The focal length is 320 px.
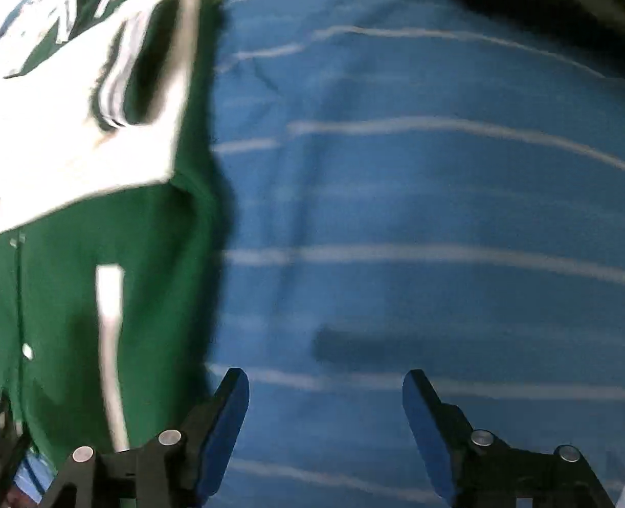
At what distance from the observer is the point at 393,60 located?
0.145 metres

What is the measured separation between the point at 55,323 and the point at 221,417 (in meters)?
0.177

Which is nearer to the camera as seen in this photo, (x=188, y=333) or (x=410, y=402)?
(x=410, y=402)

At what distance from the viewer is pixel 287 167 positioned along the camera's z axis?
0.155m

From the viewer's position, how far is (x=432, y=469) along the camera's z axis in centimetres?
6.7

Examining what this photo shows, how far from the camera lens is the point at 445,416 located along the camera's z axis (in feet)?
0.249

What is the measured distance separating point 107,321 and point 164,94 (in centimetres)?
15.4

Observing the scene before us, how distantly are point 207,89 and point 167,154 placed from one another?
0.167 ft

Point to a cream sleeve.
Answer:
[71, 151]

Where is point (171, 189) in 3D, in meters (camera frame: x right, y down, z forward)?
(-0.080, -0.038, 0.164)

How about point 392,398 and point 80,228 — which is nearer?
point 392,398

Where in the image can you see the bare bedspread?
(429, 202)

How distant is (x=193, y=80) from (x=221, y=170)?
0.076m

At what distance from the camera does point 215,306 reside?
15.8cm

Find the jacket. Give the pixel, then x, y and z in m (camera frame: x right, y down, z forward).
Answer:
[71,274], at (-0.171, 0.008, 0.175)

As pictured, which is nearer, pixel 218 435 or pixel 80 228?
pixel 218 435

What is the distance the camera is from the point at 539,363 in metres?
0.110

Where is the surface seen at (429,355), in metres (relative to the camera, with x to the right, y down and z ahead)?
(0.051, 0.043, 0.126)

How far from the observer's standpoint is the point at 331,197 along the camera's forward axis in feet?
0.481

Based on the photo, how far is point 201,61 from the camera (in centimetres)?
17.8
